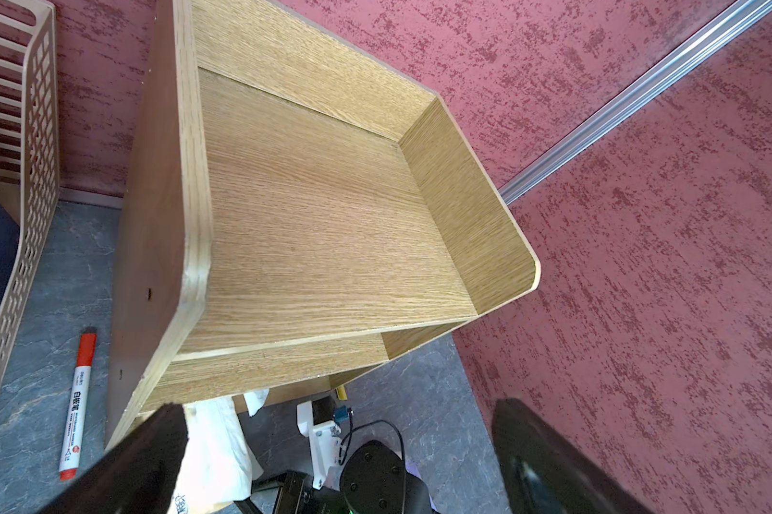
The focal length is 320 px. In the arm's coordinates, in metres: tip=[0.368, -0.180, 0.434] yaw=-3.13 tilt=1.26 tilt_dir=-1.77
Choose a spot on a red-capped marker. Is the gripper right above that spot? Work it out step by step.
Red-capped marker: at (89, 339)
Where the gripper would land: (226, 467)
Gap right in the picture: about -0.111 m
Gap up in the picture: about 0.152 m
Picture right, in the arm's axes = (cos(yaw), sin(yaw)) = (cos(-3.13), sin(-3.13)) = (-1.000, -0.012)
Picture up, in the arm's axes = (-sin(yaw), cos(yaw)) = (0.012, -1.000)
Move = gap right * picture right + gap up * picture up = -0.111 * (-1.000, -0.012) + 0.152 * (0.012, -1.000) = (0.113, -0.151) m
New position = tip + move = (0.368, -0.180) + (0.113, -0.151) = (0.481, -0.331) m
Length of the move = sqrt(0.113^2 + (-0.151)^2) = 0.189 m
Lined up (within 0.02 m)? 0.189 >= 0.02, so no
